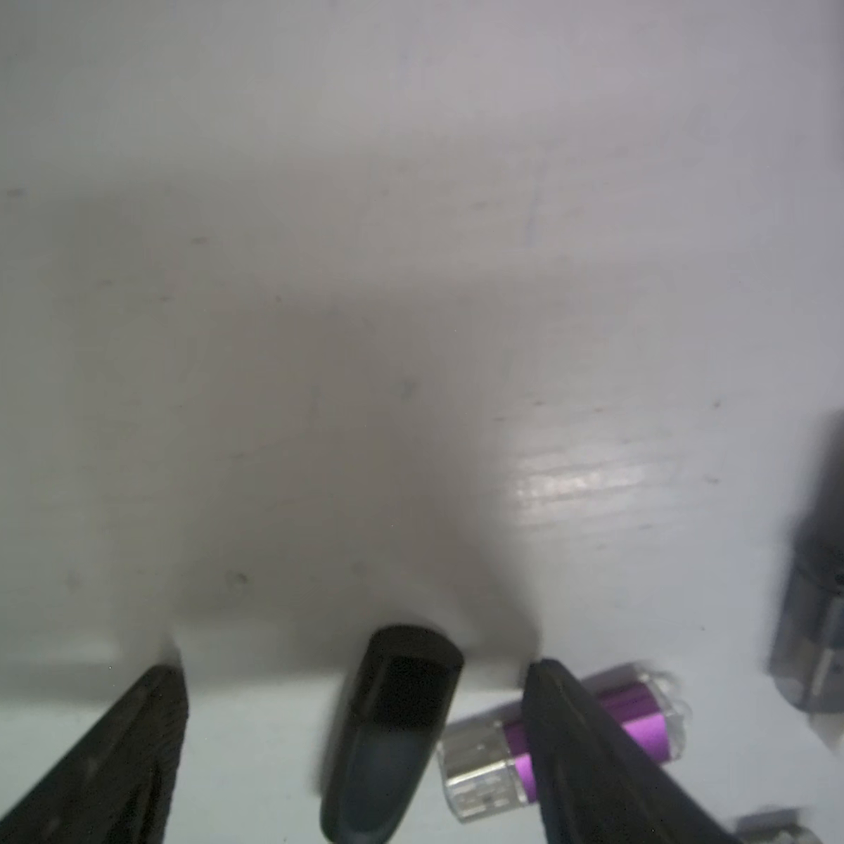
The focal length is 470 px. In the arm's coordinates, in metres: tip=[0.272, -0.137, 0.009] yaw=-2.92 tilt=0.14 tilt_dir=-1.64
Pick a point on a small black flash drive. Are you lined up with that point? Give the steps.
Small black flash drive: at (391, 731)
Spot straight below the gripper: (362, 684)
Error right in the image ≈ 0.005 m
Error up in the image ≈ -0.001 m
Image right, in the arm's axes = (cos(yaw), sin(yaw)) = (cos(-2.92), sin(-2.92)) = (-0.976, -0.220)
Image up, in the arm's axes = (-sin(yaw), cos(yaw)) = (0.220, -0.976)
Move = error right * image right + error up * image up = 0.005 * (-0.976, -0.220) + (-0.001) * (0.220, -0.976) = (-0.005, 0.000) m
New position = tip + move = (0.272, -0.137) + (-0.005, 0.000) = (0.267, -0.137) m
Length of the move = sqrt((-0.005)^2 + 0.000^2) = 0.005 m
Lined up (within 0.02 m)? 0.005 < 0.02, so yes
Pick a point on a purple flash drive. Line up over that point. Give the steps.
Purple flash drive: at (634, 712)
Spot straight below the gripper: (362, 684)
Error right in the image ≈ 0.052 m
Error up in the image ≈ -0.004 m
Image right, in the arm's axes = (cos(yaw), sin(yaw)) = (cos(-2.92), sin(-2.92)) = (-0.976, -0.220)
Image up, in the arm's axes = (-sin(yaw), cos(yaw)) = (0.220, -0.976)
Move = error right * image right + error up * image up = 0.052 * (-0.976, -0.220) + (-0.004) * (0.220, -0.976) = (-0.052, -0.008) m
New position = tip + move = (0.272, -0.137) + (-0.052, -0.008) = (0.220, -0.145) m
Length of the move = sqrt((-0.052)^2 + (-0.008)^2) = 0.053 m
Lined up before the move (within 0.02 m)? 0.053 >= 0.02, so no
